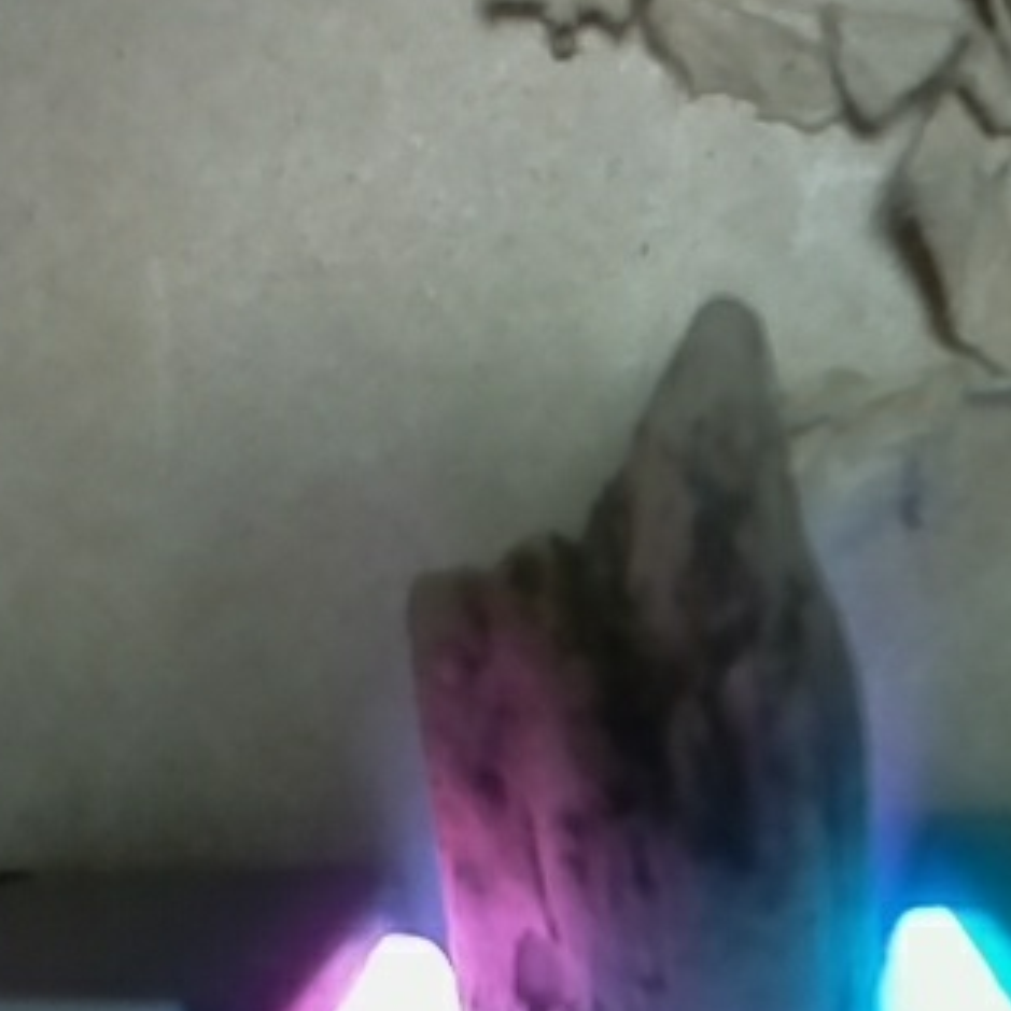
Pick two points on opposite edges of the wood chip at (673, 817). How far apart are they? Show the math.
Real size ≈ 2.5 cm
Edge pixels: (435, 837), (866, 802)
Apparent size = sqrt((866 - 435)^2 + (837 - 802)^2) = 432 px
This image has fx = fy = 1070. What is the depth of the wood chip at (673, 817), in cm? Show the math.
Distance = focal length * real size / apparent size = 1070 * 2.5 / 432 = 6.2 cm
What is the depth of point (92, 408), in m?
0.059
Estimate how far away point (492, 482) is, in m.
0.060
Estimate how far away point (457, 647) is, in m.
0.061
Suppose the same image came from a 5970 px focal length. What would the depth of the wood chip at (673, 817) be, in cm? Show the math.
Distance = focal length * real size / apparent size = 5970 * 2.5 / 432 = 34.5 cm
